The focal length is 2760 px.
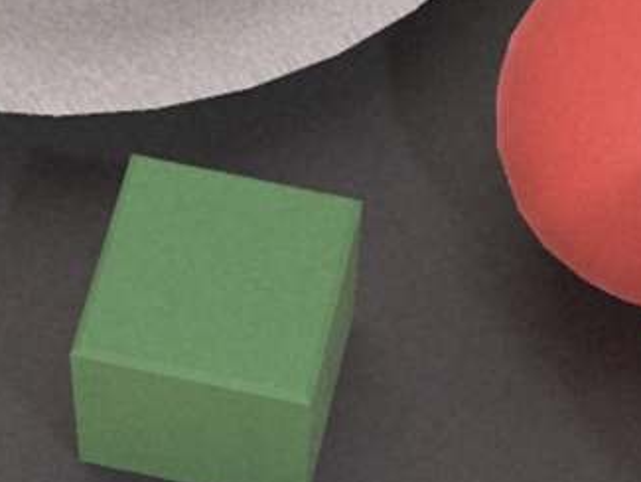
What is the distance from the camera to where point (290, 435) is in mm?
485

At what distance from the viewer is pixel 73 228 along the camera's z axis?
1.772 feet

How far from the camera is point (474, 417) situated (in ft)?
1.709

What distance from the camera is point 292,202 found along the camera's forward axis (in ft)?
1.621

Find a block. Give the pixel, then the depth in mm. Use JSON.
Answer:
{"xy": [215, 330], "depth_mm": 480}

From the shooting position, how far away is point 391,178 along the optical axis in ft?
1.799

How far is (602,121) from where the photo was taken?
48.7cm

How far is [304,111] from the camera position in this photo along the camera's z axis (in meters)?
0.556
